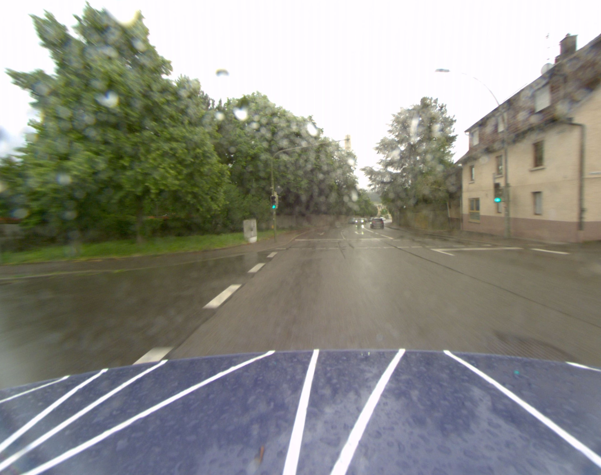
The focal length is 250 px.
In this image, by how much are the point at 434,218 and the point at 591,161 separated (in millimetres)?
16016

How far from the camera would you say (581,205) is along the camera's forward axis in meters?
9.86

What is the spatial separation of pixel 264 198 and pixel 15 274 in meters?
19.8

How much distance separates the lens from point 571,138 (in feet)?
32.2

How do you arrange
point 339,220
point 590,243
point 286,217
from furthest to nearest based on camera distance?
point 339,220
point 286,217
point 590,243

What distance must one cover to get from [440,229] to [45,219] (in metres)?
29.6

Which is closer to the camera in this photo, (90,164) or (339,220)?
(90,164)

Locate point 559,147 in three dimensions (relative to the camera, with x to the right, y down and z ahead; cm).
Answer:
(1178, -407, 1045)

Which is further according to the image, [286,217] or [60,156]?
[286,217]

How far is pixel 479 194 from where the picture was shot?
18558 millimetres

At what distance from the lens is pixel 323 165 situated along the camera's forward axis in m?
30.0

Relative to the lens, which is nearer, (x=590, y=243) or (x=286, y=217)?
(x=590, y=243)

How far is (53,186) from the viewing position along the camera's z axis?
27.1 feet

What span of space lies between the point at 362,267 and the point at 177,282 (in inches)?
225

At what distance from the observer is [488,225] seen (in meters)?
17.4

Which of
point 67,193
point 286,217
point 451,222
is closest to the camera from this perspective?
point 67,193

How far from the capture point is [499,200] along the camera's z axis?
1343cm

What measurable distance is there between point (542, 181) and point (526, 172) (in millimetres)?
1370

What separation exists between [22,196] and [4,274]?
16.7 ft

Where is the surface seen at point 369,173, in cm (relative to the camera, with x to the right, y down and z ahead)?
(1084, -994, 3828)

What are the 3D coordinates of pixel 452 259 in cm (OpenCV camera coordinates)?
(587, 85, 944)

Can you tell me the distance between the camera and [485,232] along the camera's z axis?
17769 millimetres

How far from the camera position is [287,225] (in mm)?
35412
